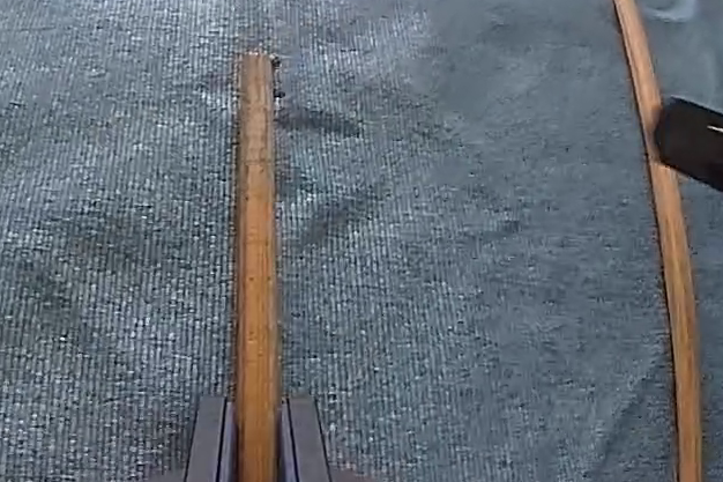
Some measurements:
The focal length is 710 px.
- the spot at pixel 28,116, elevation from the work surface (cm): 0
